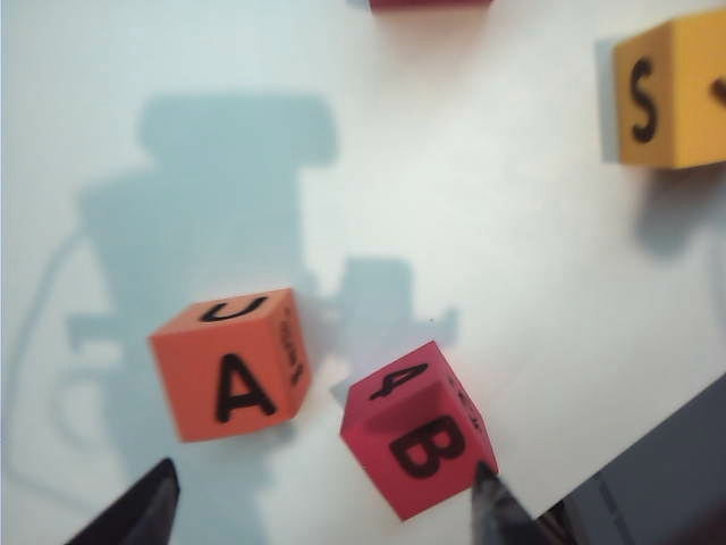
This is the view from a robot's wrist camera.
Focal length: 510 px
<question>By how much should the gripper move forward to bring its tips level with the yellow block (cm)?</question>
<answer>12.6 centimetres</answer>
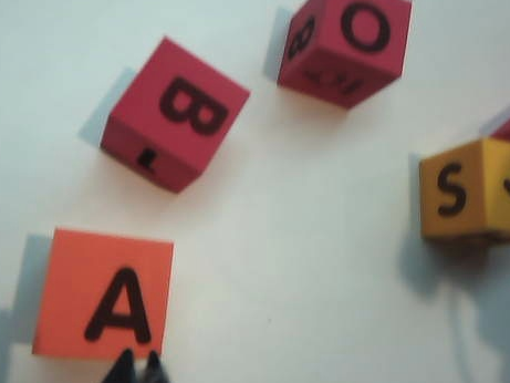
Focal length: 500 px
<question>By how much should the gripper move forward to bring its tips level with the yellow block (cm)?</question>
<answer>17.0 centimetres</answer>
